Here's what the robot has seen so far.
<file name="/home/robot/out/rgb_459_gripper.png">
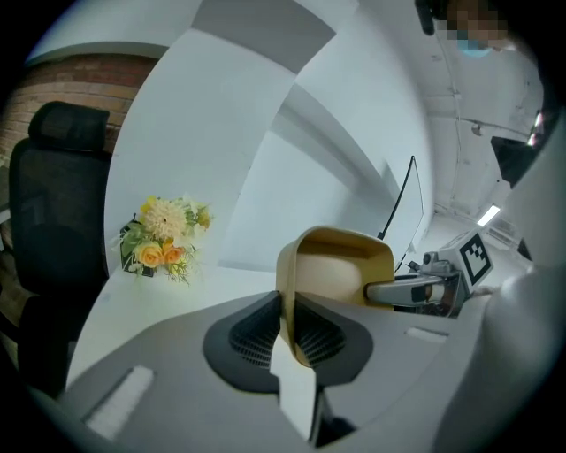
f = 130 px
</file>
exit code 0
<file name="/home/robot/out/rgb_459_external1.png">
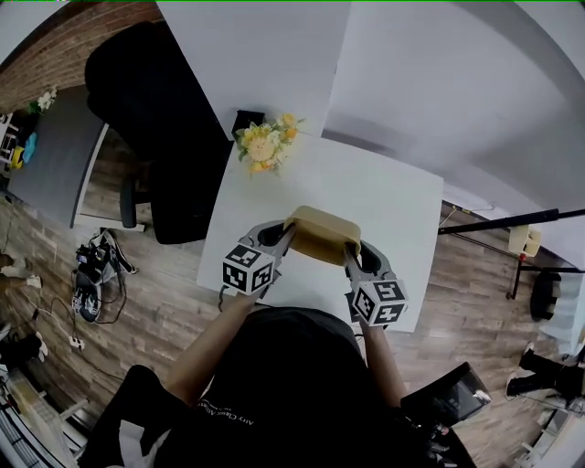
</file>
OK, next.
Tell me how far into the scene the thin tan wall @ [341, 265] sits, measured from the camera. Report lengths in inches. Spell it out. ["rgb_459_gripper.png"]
six inches

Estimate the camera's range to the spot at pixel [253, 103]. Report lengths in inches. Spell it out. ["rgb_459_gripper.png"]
twelve inches

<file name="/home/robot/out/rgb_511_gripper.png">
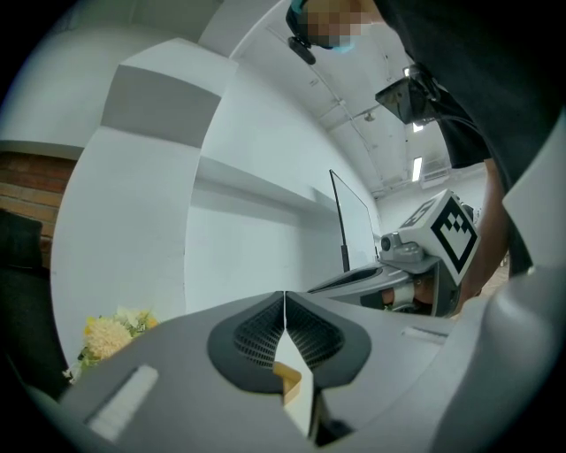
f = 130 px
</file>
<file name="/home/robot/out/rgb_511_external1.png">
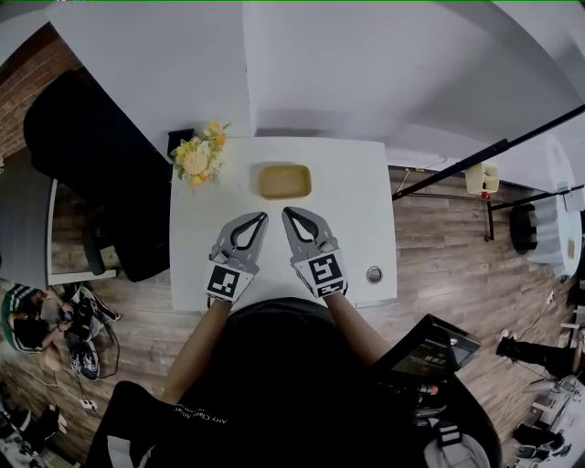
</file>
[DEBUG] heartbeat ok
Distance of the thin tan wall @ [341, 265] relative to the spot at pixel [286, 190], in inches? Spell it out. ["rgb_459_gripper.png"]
twenty-one inches

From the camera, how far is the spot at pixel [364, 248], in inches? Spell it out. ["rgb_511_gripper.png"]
forty-six inches

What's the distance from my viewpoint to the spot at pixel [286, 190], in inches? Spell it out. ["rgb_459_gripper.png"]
twenty-five inches

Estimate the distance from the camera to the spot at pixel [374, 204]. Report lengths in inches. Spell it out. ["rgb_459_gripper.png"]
forty-two inches

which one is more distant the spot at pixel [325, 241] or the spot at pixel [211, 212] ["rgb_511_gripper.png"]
the spot at pixel [325, 241]

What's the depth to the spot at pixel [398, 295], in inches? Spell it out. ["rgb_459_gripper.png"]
five inches

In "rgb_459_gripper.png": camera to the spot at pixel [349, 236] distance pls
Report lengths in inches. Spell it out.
five inches

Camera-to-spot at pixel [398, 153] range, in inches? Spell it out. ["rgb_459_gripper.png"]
thirty inches

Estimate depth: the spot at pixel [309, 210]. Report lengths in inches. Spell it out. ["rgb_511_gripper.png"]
forty-two inches

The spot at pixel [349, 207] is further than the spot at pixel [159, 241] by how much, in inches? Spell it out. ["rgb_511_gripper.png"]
thirty-one inches

